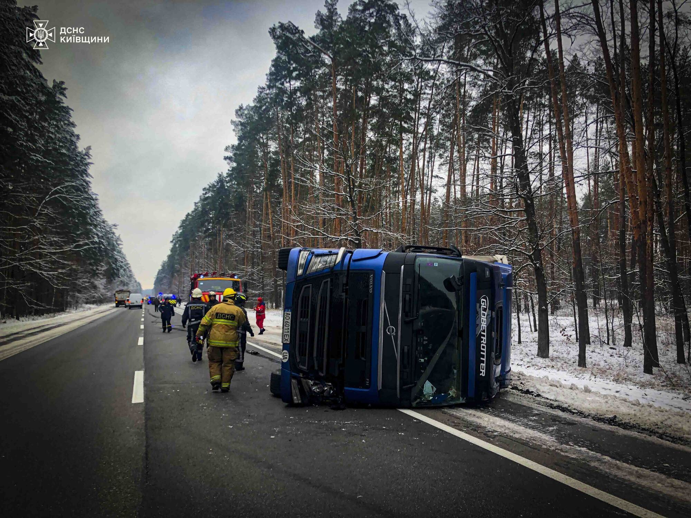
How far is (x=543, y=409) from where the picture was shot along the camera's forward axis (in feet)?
18.2

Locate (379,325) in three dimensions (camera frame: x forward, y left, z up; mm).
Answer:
(5297, -474, -921)

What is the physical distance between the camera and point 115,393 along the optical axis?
6.45m

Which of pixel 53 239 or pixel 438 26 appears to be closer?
pixel 438 26

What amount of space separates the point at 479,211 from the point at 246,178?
107 feet

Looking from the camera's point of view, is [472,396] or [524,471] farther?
[472,396]

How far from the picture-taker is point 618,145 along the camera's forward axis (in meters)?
9.92

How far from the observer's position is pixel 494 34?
1177 cm

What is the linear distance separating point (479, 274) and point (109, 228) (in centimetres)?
7219

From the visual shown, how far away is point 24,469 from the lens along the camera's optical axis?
3.46m

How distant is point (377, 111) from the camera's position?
749 inches

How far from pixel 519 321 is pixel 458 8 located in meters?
11.4

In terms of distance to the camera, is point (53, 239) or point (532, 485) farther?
point (53, 239)

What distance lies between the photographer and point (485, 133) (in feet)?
35.5

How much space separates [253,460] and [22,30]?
26646 mm

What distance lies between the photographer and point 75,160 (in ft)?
113

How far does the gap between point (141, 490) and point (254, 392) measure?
11.6ft

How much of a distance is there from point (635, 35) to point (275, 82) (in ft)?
69.3

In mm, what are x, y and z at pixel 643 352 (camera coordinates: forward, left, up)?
(11086, -8602, -2704)

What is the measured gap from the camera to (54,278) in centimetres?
2195

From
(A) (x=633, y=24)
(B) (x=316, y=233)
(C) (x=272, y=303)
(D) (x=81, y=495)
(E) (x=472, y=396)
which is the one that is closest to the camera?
(D) (x=81, y=495)

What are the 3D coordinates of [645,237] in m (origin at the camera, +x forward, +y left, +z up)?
(8.91, -6.96, 0.50)

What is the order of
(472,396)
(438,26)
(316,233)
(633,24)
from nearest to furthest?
(472,396) < (633,24) < (438,26) < (316,233)
